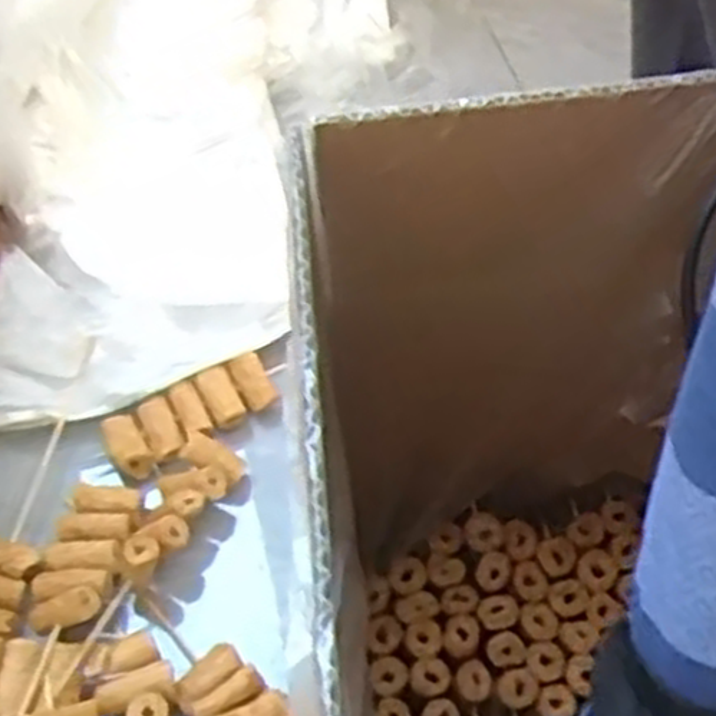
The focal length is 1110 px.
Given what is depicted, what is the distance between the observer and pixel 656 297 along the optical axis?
44.0cm

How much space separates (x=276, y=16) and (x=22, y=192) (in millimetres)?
233

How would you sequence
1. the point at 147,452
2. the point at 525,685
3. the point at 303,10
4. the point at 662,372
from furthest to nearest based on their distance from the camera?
1. the point at 303,10
2. the point at 147,452
3. the point at 525,685
4. the point at 662,372

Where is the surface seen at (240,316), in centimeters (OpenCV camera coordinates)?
(-7.1, -2.6, 67.7)

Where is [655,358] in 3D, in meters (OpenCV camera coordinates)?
(0.126, 0.000, 0.466)

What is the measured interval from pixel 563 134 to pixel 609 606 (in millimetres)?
266

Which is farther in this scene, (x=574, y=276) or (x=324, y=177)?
(x=574, y=276)

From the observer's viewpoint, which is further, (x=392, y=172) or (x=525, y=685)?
(x=525, y=685)

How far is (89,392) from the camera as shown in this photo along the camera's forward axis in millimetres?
653

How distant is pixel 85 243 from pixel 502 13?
39.7cm

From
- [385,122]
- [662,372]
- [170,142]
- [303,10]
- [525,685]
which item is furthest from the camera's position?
[303,10]

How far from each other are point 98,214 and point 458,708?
1.200 ft

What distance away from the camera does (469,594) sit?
547 millimetres

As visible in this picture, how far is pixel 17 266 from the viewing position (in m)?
0.67

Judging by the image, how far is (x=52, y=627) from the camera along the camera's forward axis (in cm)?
57.9

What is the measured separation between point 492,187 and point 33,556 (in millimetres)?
345

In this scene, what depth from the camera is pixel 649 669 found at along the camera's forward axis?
1.086 feet

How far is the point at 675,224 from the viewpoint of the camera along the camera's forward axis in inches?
16.07

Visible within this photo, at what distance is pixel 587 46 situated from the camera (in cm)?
86.8

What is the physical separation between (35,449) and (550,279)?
0.36 m

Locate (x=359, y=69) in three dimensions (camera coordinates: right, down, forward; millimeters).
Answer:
(1, -205, 780)

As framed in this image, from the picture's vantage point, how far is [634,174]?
1.265ft

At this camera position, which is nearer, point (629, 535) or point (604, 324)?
point (604, 324)
